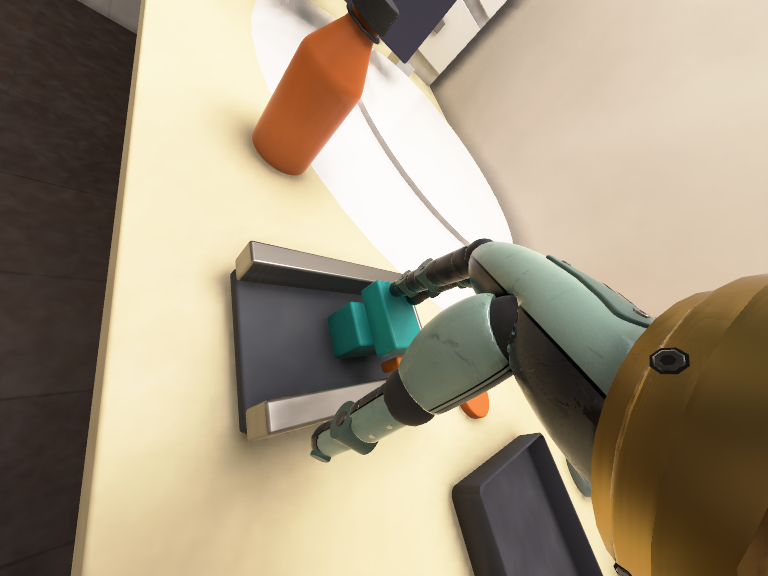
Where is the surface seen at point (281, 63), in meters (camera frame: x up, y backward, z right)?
(0.257, -0.326, -0.117)

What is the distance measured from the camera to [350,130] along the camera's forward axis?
0.346m

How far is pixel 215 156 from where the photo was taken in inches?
8.24

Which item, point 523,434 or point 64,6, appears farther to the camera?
point 64,6

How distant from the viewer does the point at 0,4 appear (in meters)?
0.998

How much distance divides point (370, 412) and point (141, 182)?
7.20 inches

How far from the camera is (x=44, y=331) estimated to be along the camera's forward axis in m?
0.727

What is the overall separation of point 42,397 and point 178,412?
0.926 metres

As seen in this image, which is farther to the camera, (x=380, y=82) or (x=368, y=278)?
(x=380, y=82)

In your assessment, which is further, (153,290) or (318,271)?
(318,271)

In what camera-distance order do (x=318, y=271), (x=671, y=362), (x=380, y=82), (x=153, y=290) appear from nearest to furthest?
1. (x=671, y=362)
2. (x=153, y=290)
3. (x=318, y=271)
4. (x=380, y=82)

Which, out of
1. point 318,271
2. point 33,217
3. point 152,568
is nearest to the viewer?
point 152,568

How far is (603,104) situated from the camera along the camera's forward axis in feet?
2.082

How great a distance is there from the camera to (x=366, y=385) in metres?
0.167

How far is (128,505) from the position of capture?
10.7cm

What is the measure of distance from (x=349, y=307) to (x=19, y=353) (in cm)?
99.9

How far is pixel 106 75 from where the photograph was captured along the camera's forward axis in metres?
1.154

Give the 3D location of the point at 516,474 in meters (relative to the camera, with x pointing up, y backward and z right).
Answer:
(-0.191, -0.291, 0.135)

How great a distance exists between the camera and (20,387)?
662 mm

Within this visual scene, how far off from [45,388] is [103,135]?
90.0 centimetres

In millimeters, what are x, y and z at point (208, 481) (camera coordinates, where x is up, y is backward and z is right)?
(-86, -126, -78)

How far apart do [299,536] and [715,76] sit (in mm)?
906
